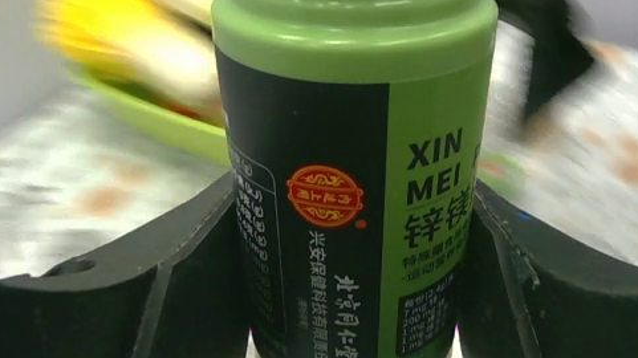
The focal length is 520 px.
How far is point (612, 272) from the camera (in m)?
0.071
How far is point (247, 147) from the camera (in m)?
0.087
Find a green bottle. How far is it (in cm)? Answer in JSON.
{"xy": [357, 17], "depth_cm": 7.2}
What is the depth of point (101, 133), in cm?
59.4
